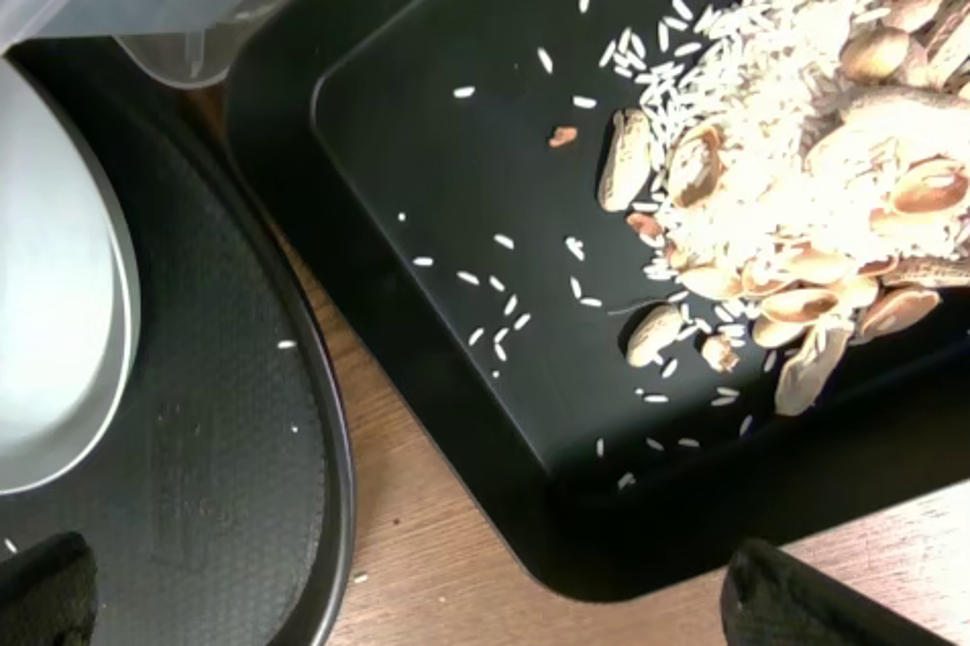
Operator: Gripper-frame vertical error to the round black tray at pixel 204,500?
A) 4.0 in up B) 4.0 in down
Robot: B) 4.0 in down
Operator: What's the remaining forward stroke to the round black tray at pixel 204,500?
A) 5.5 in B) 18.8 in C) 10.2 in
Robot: A) 5.5 in
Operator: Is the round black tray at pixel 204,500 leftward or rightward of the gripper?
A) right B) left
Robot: B) left
